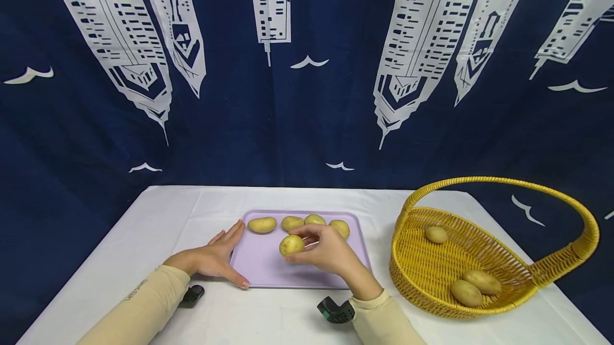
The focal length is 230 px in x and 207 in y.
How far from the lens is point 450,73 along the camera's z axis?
0.45 m

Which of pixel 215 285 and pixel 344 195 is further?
pixel 344 195

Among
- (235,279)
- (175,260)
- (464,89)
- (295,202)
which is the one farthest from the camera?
(295,202)

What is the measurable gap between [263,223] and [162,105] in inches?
15.20

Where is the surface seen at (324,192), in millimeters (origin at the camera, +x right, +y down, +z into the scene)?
(73, 66, 706)

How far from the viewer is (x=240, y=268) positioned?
480 mm

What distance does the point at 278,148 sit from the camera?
599 mm

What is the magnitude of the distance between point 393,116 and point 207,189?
0.56 meters

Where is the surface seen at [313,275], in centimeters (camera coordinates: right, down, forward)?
(2.7, 23.8, 47.6)

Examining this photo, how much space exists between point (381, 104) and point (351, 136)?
113 millimetres

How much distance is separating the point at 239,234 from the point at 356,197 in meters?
0.36

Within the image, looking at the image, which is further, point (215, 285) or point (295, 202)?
point (295, 202)

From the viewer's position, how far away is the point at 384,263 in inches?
20.02

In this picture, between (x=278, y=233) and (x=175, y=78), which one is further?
(x=278, y=233)

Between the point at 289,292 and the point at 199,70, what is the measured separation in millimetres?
513

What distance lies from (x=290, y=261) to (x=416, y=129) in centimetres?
44.7

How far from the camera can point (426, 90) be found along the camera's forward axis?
0.48m

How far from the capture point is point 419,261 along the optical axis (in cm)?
51.2

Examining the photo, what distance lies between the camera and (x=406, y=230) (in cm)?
57.2

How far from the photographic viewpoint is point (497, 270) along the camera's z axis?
19.06 inches

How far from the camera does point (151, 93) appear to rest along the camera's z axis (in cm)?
51.0

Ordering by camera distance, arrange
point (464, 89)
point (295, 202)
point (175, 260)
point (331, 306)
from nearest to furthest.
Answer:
point (331, 306) < point (175, 260) < point (464, 89) < point (295, 202)

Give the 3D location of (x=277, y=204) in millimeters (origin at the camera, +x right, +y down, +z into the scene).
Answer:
(-67, 101, 648)
